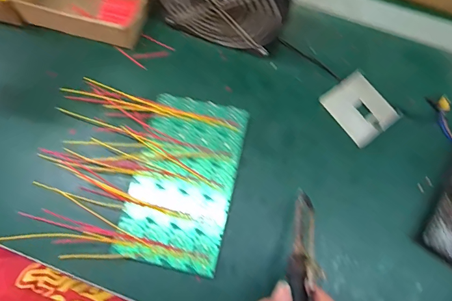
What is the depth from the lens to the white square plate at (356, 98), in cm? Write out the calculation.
Edges: (337, 84), (380, 133)
Physical size across the line of sight ≈ 7.7 cm
Size in pixels = √((380 − 337)² + (133 − 84)²) = 65 px
Focal length ≈ 370 px
Distance from the camera = focal length × physical size / size in pixels = 370 × 7.7 / 65 = 43.8 cm
